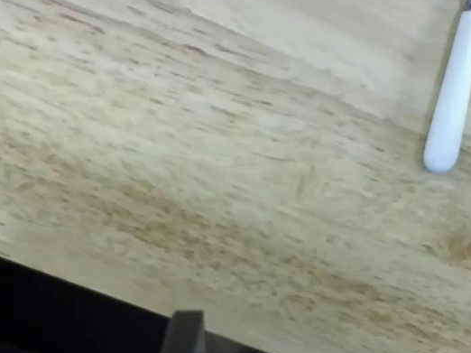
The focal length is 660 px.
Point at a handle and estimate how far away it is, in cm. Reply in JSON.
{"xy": [445, 134], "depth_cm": 25.9}
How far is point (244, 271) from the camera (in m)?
0.28
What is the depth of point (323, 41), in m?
0.25
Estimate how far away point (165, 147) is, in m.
0.26
